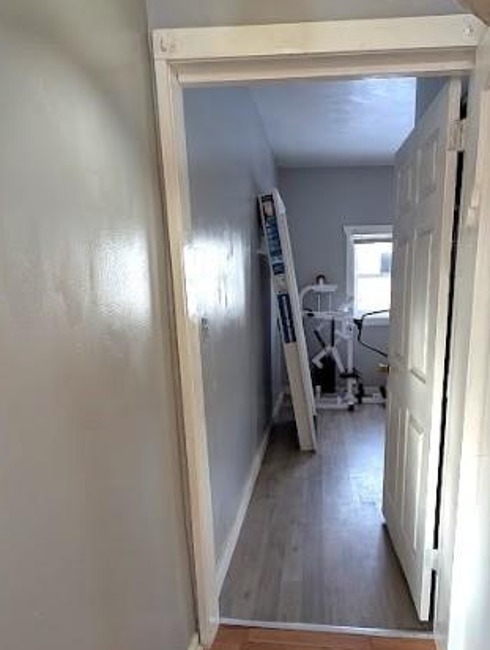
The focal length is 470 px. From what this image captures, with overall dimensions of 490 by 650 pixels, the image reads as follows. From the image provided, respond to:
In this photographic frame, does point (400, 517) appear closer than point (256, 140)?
Yes

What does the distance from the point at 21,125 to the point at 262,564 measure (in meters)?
2.14

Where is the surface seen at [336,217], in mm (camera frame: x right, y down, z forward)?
(1059, -1138, 5464)

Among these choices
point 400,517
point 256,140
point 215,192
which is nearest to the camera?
point 400,517

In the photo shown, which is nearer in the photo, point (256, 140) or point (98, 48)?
point (98, 48)

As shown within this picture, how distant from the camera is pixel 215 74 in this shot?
5.35 feet

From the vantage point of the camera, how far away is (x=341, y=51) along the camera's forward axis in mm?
1474

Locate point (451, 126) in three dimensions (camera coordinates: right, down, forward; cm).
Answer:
(67, -62, 156)

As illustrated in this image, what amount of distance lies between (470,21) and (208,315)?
4.58ft

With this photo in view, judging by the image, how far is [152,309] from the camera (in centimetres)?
149

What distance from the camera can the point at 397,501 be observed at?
221 cm

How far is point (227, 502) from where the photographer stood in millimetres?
2409

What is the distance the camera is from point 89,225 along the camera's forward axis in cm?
112

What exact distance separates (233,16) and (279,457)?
2.95 meters

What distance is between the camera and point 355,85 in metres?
3.06

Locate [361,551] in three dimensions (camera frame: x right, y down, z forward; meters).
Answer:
(0.62, 1.22, 2.31)

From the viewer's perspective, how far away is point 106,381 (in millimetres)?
1156

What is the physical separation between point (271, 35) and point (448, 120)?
61 cm

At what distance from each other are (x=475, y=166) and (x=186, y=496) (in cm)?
142

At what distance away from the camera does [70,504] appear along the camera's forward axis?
3.08ft

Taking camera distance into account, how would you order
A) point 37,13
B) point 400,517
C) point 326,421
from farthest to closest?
1. point 326,421
2. point 400,517
3. point 37,13

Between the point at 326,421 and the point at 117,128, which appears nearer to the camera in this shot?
the point at 117,128

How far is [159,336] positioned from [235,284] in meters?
1.51
